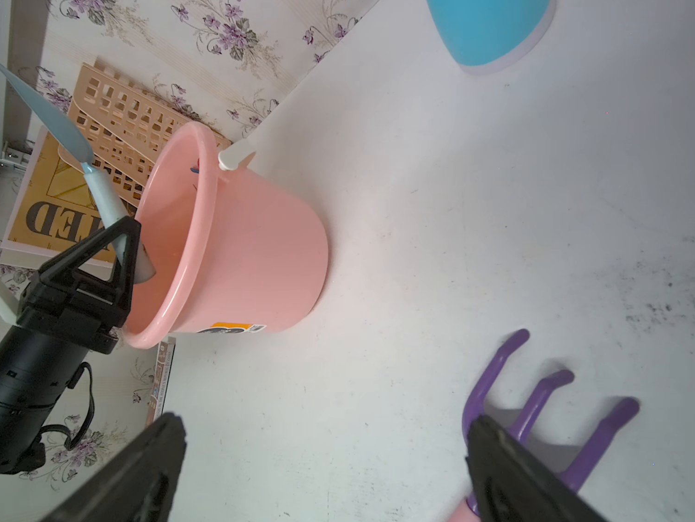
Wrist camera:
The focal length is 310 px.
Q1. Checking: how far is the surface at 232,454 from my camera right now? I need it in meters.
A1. 0.440 m

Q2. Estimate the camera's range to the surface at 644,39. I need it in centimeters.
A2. 23.3 cm

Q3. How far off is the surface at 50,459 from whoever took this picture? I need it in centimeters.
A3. 56.5 cm

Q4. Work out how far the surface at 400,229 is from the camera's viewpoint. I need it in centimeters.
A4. 33.1 cm

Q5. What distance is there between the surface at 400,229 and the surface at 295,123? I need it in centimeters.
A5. 29.7 cm

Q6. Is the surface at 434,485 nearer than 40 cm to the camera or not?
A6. yes

